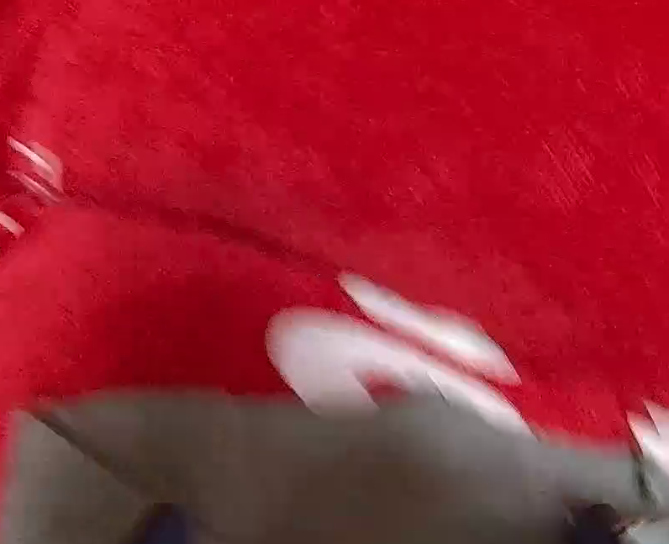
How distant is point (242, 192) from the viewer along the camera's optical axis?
219 millimetres

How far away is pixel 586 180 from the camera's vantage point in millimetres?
174

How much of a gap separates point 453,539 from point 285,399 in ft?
0.296

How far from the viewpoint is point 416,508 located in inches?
7.35

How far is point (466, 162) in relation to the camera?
18.1cm

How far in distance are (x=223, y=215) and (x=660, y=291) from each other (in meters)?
0.199

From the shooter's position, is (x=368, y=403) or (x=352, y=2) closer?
(x=352, y=2)

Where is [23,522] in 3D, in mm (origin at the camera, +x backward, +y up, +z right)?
(-127, -72, -100)

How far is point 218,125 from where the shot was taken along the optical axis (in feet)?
0.644

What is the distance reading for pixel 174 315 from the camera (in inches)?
8.96

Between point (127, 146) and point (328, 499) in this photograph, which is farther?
point (127, 146)

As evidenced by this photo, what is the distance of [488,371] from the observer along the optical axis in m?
0.265

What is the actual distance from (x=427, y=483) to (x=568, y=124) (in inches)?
5.90

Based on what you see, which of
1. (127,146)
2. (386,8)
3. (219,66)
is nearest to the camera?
(386,8)

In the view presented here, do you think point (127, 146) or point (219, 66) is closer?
point (219, 66)

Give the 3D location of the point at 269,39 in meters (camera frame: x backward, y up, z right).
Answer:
(-0.172, 0.083, -0.024)

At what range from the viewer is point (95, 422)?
16.6 cm

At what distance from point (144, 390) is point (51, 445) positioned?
0.052 meters

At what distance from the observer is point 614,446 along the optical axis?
0.253 m

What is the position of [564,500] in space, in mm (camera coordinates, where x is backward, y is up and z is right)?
(-213, -107, 110)

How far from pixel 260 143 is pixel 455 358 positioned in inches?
5.82

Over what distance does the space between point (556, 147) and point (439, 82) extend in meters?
0.047

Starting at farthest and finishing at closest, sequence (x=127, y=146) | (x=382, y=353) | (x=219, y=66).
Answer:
(x=382, y=353) → (x=127, y=146) → (x=219, y=66)
